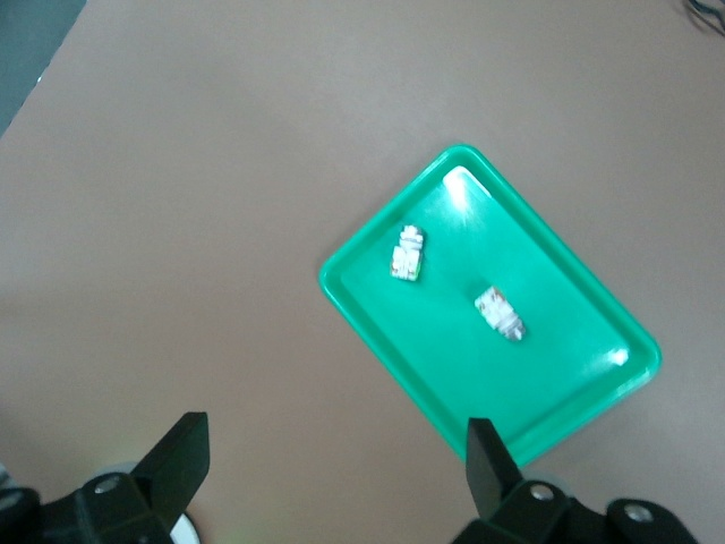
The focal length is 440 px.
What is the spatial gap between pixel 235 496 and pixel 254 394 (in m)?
0.162

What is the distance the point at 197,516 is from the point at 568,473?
534 millimetres

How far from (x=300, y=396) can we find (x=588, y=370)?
1.202ft

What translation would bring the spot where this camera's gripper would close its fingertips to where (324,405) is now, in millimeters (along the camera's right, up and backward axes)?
(-46, -112, -433)

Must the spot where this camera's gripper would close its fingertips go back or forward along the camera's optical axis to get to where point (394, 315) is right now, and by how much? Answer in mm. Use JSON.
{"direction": "forward", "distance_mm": 399}

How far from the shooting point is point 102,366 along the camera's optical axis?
2.256 feet

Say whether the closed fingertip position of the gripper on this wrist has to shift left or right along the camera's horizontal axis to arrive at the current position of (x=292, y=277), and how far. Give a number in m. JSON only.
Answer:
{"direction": "left", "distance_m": 0.089}

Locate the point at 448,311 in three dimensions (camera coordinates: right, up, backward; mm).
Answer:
(102, -42, -545)

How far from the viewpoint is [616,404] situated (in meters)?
0.505

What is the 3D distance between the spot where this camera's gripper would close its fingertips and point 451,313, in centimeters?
39.8

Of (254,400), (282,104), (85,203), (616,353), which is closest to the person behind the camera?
(616,353)

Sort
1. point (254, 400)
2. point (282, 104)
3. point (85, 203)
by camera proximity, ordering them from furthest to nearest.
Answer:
point (85, 203) > point (254, 400) > point (282, 104)

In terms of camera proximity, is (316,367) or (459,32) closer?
(459,32)

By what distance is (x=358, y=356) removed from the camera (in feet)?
1.903

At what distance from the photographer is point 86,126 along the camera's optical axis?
665 mm

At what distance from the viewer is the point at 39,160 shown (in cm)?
69.2

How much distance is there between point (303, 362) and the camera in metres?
0.600

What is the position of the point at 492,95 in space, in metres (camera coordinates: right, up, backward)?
(0.149, 0.214, -0.516)

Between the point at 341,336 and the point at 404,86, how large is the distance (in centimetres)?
32.7

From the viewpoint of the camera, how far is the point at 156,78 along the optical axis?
62.8cm

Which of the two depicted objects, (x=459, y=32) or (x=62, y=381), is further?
(x=62, y=381)

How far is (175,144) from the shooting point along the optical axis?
24.71 inches

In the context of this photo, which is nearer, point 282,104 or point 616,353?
point 616,353

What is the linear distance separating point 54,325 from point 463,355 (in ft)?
2.124

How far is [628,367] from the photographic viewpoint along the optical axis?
0.487 m

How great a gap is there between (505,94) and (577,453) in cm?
43.4

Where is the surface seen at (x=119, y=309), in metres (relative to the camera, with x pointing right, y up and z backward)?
(-0.380, -0.051, -0.672)
